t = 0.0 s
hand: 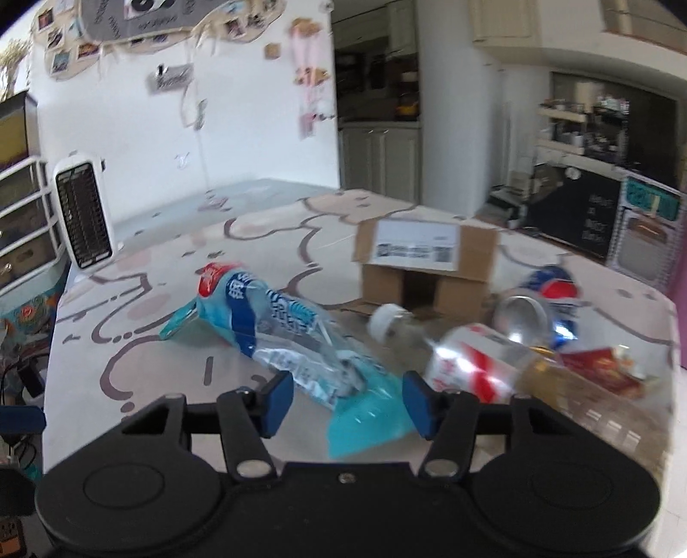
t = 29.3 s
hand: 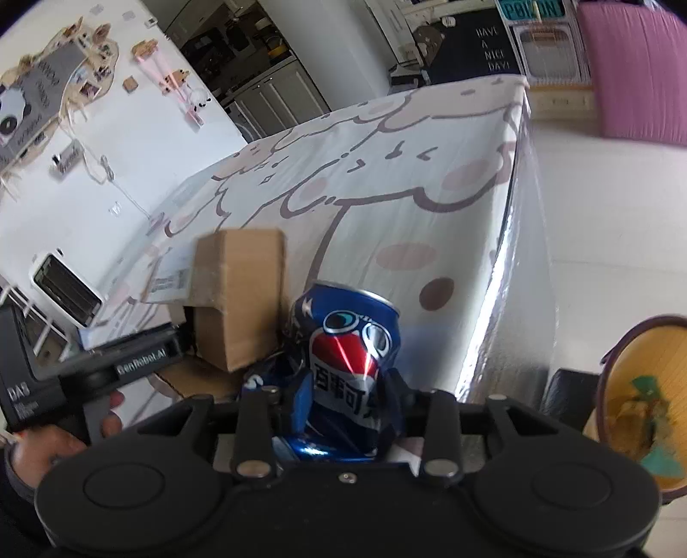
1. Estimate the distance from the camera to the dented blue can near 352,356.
I'd say 12 centimetres.
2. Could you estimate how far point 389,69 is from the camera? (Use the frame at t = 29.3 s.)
It's 195 centimetres away.
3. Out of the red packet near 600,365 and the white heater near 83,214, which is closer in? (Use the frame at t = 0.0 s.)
The nearer one is the red packet.
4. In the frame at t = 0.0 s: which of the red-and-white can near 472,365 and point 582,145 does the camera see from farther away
Point 582,145, I'd say.
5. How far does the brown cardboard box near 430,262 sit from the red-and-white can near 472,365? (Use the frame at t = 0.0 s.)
It's about 12 centimetres.
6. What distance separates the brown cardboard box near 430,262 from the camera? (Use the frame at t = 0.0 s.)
Somewhere near 26 centimetres.
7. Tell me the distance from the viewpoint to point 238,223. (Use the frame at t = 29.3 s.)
Approximately 45 centimetres.
